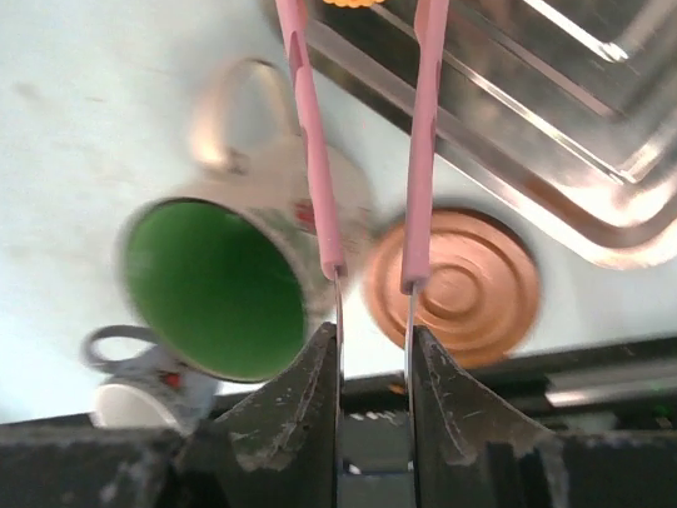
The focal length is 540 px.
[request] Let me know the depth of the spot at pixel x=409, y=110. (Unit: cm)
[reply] 28.9
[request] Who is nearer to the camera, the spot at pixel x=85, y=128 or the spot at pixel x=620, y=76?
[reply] spot at pixel x=620, y=76
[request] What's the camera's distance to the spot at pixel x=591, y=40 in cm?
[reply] 25.2
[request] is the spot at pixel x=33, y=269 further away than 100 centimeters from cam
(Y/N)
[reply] N.
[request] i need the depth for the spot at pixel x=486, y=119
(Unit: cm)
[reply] 28.4
